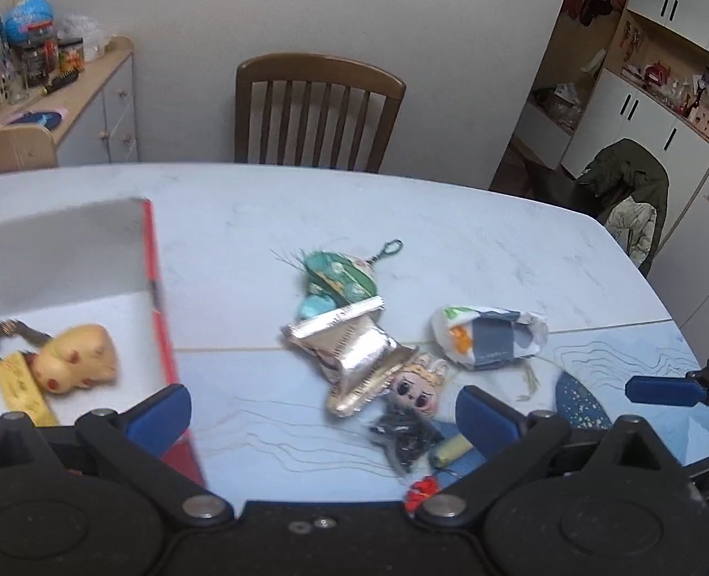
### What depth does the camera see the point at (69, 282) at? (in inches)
Roughly 12 in from the viewpoint.

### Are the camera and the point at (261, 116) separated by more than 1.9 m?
No

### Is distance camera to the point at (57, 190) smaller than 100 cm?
Yes

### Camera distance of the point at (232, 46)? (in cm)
Maybe 92 cm.

